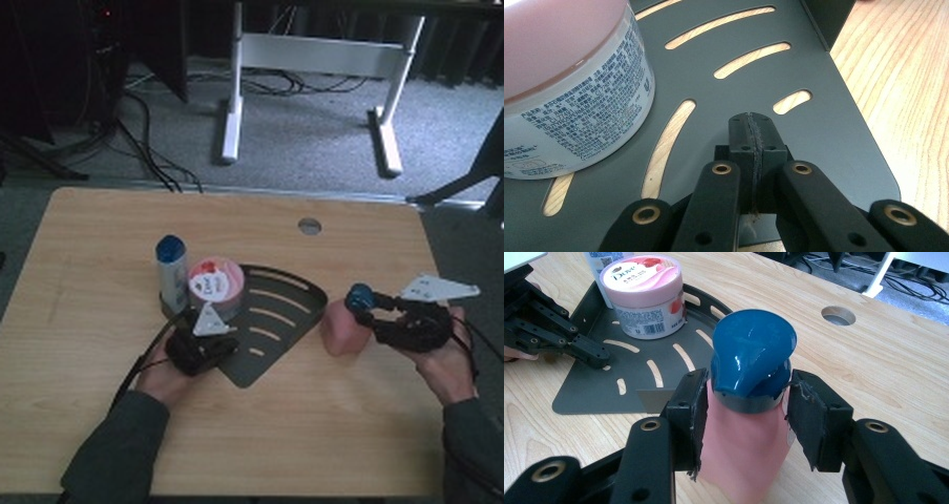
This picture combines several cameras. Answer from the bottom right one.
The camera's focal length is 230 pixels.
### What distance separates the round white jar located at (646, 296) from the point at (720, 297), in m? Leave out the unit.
0.147

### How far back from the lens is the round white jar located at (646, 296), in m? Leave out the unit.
0.253

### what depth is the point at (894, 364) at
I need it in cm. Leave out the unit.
27.8

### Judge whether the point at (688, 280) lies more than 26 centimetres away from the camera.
Yes

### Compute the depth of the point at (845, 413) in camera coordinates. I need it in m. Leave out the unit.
0.071

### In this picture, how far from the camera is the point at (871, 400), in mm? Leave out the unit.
245

